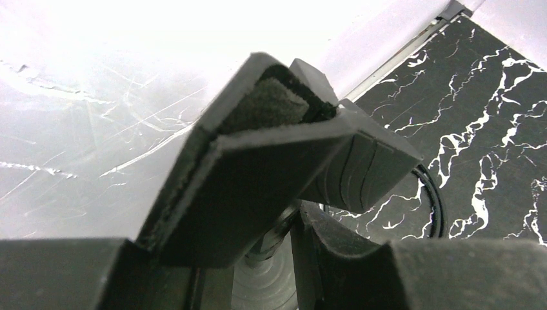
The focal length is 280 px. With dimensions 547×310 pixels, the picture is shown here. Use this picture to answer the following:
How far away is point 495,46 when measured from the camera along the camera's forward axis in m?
0.384

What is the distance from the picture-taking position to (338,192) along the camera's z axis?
0.088m

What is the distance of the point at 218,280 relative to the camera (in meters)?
0.072

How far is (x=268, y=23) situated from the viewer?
14.4 cm

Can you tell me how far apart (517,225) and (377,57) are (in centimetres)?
23.5

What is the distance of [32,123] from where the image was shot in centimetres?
9.3

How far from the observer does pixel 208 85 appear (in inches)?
5.72

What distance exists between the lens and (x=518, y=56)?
378mm

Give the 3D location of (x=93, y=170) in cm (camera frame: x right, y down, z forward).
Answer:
(-8.2, 0.6, 13.0)

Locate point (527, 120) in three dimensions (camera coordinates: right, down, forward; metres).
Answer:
(0.317, -0.046, 0.337)

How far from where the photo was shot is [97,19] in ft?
0.277

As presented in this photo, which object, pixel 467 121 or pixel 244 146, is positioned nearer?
pixel 244 146

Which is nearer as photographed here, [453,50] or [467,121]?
[467,121]

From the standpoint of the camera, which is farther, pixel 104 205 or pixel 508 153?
pixel 508 153

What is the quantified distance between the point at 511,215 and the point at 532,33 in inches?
10.50

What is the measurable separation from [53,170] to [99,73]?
0.048 metres

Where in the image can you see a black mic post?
[273,242]

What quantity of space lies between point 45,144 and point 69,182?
0.091 feet
